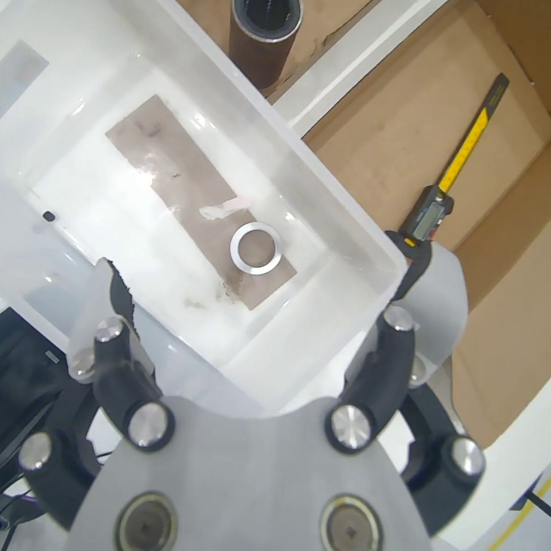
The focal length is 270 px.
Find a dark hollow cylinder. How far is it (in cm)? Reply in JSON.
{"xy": [266, 9], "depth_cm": 18.7}
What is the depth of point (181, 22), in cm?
14.6
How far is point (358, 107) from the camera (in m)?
0.261
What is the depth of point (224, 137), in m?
0.246
